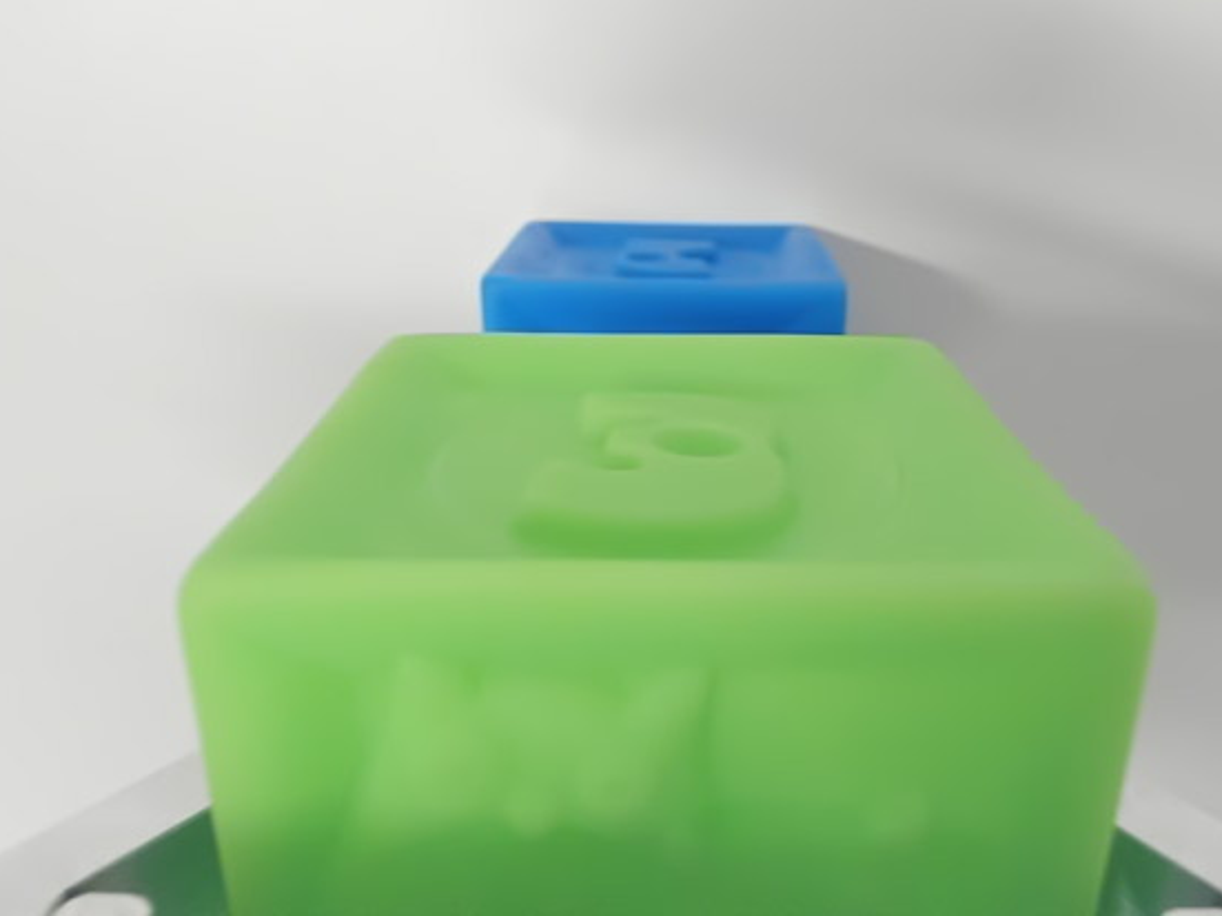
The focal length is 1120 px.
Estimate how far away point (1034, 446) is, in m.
0.219
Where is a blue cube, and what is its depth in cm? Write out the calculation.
Location: (566, 273)
Edges: (484, 277), (843, 277)
Span in the image = 843 - 484 = 359 px
Physical span ~ 5.2 cm
Depth = focal length * physical span / span in the image = 1120 * 5.2 / 359 = 16.2 cm
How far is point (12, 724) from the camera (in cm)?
23.8
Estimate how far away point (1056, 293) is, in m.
0.210
